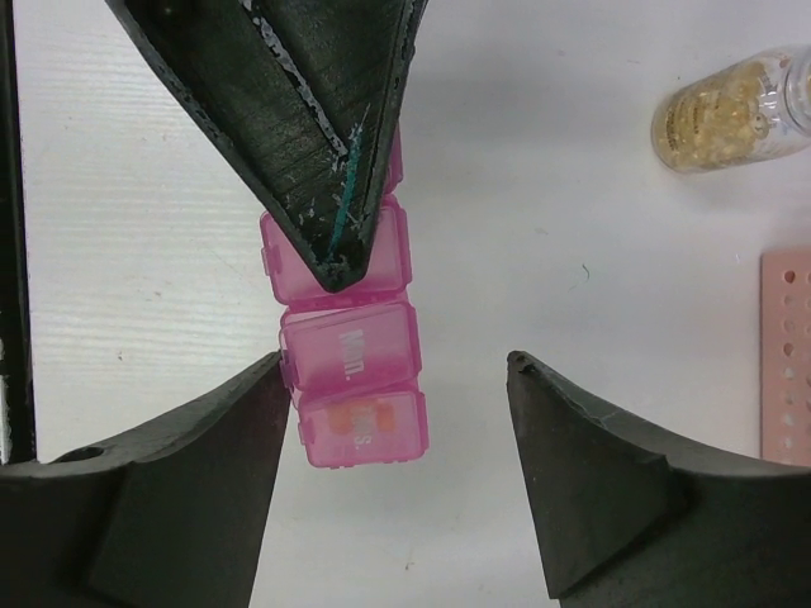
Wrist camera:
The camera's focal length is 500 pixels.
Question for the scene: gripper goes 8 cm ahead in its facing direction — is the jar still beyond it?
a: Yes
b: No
a: Yes
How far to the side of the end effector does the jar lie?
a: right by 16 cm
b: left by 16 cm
a: right by 16 cm
